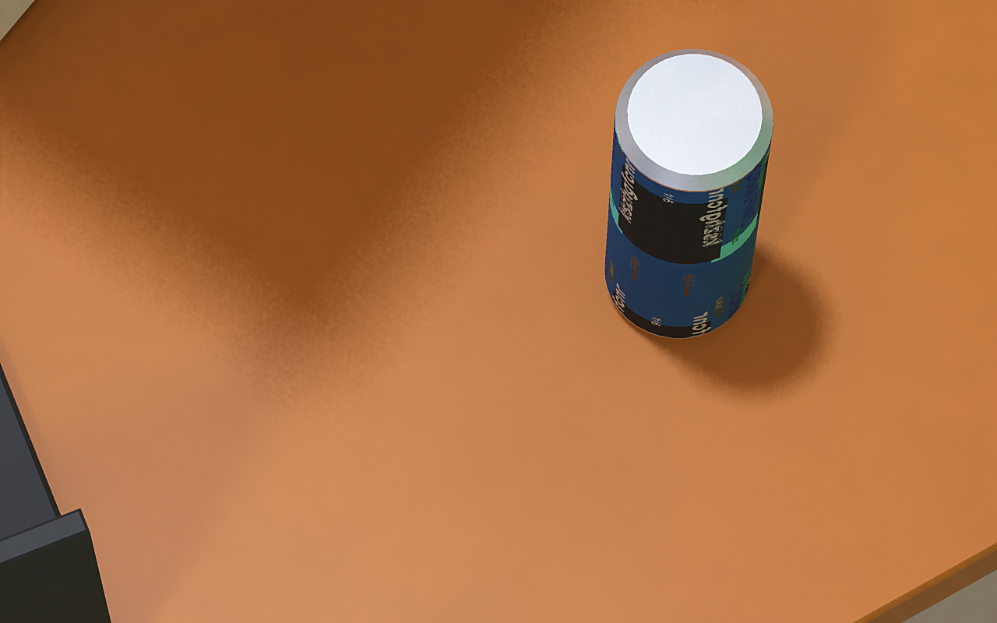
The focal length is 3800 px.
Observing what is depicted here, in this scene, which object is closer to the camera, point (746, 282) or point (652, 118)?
point (652, 118)

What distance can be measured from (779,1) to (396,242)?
0.574ft

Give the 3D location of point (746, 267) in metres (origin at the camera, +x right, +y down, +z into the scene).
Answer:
(0.088, -0.016, 1.349)

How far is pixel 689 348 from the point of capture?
1378mm

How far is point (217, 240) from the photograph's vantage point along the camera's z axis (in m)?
1.395

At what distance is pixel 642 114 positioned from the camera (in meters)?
1.267

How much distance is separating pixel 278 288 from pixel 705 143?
0.200 meters

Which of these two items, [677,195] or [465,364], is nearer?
[677,195]

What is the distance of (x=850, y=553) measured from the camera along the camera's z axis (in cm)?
134.7

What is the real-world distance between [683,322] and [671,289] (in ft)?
0.097

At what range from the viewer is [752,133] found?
1264 millimetres

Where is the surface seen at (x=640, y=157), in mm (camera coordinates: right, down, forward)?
(47, -51, 1262)

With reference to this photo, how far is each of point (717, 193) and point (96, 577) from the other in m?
0.246

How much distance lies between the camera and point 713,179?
125.9cm

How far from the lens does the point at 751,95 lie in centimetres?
126.9

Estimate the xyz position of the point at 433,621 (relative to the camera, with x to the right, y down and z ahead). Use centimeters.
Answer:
(-2.3, 10.9, 133.7)

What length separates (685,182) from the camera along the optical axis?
1259 mm

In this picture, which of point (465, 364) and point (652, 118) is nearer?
point (652, 118)

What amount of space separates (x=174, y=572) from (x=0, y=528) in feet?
0.207

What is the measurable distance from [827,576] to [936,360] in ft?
0.306

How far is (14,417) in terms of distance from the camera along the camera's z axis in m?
1.355
